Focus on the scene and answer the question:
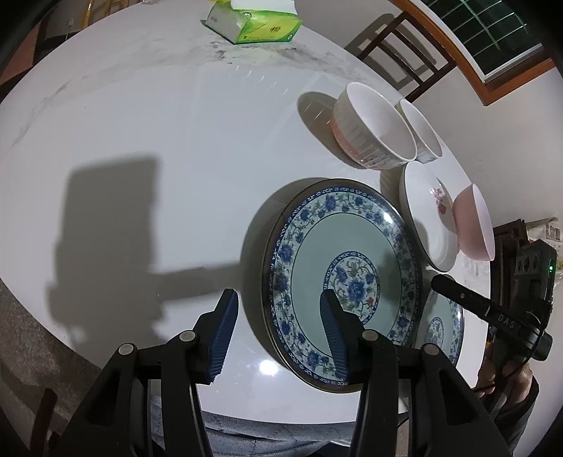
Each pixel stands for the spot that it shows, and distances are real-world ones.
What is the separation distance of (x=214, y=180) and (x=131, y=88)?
15.6cm

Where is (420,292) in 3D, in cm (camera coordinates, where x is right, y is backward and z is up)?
(16.5, -21.1, -6.3)

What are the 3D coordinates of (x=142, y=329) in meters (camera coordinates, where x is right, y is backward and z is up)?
(-0.095, -0.118, -0.062)

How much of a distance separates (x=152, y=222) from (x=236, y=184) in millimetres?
74

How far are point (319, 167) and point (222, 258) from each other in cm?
13.6

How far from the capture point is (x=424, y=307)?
0.751ft

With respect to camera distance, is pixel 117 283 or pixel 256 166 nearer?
pixel 117 283

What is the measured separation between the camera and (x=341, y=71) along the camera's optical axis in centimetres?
31.5

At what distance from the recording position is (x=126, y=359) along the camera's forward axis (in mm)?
57

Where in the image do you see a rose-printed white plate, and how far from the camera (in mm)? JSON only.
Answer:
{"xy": [427, 221], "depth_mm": 292}

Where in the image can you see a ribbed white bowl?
[372, 128]

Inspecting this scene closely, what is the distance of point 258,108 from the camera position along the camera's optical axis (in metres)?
0.20

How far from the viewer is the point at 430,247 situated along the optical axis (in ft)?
0.91

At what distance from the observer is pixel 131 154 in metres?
0.14

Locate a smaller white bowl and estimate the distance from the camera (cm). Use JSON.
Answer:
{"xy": [422, 132], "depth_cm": 29.6}

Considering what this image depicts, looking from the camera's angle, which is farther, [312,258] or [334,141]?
[334,141]

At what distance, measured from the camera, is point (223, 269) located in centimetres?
15.3

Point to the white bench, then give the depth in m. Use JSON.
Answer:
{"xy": [147, 140], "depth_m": 0.147}

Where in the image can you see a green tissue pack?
(256, 25)

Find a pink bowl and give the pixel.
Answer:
[474, 225]

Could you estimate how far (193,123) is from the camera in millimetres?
169

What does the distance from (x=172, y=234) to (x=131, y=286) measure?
49 millimetres

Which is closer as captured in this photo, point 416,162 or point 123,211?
point 123,211
